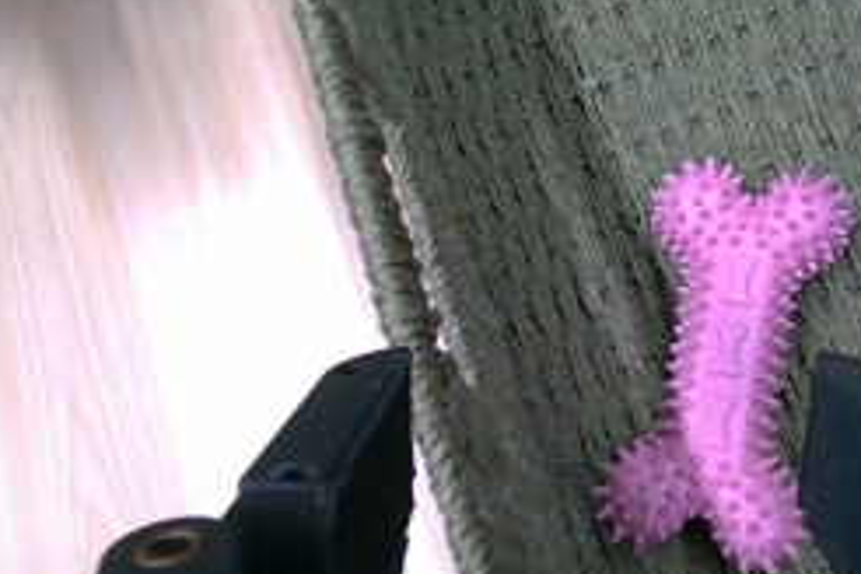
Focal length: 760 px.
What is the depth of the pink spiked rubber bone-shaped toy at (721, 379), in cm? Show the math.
Physical size ≈ 9.2 cm
Opposite edges: (703, 517), (747, 194)
Size in the image = √((747 - 703)² + (517 - 194)²) = 326 px
Depth = focal length × physical size / size in the image = 760 × 9.2 / 326 = 21.4 cm
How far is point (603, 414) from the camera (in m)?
0.24
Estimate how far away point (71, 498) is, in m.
0.28
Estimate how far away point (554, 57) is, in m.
0.28
